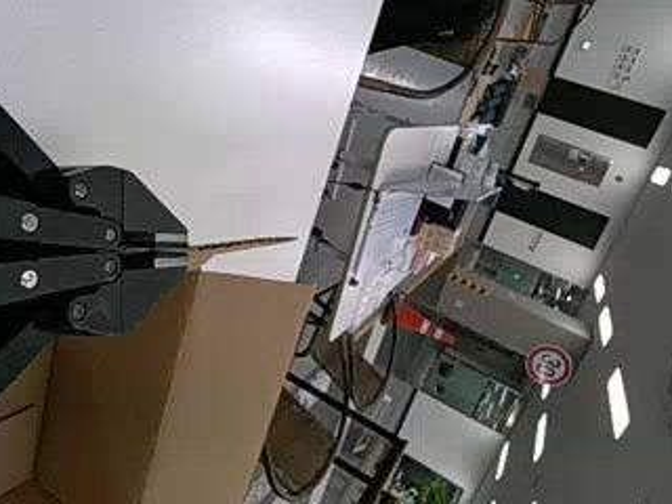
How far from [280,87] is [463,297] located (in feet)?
26.970

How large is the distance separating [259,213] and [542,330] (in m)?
8.282

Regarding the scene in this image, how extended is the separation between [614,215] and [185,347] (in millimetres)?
10129

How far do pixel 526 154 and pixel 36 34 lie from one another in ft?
32.534

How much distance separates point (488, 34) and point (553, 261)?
9.149m

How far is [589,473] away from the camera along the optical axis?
4.775 meters

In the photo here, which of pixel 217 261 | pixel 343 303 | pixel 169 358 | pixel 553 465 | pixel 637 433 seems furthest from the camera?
pixel 553 465

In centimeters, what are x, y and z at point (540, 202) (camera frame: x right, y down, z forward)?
(428.8, -103.7, 919.2)

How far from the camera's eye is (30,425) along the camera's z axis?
32.1cm

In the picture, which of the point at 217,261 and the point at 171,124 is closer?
the point at 171,124

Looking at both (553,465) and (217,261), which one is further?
(553,465)

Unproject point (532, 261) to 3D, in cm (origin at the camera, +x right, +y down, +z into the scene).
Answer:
(423.0, 20.1, 947.9)

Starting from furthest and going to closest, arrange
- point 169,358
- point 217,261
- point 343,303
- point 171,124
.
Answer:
point 343,303 → point 217,261 → point 171,124 → point 169,358

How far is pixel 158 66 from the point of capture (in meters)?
0.312

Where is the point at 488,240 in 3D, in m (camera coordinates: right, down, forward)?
(3.368, -0.258, 9.811)

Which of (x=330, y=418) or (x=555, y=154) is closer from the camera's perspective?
(x=330, y=418)

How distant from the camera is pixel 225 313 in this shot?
26.8cm

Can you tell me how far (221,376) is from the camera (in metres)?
0.283

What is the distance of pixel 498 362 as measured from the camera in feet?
34.040

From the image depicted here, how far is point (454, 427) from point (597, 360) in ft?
15.154

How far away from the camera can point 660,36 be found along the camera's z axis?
298.16 inches

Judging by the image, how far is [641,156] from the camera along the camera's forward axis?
8.187 meters

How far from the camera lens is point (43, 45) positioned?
0.251m
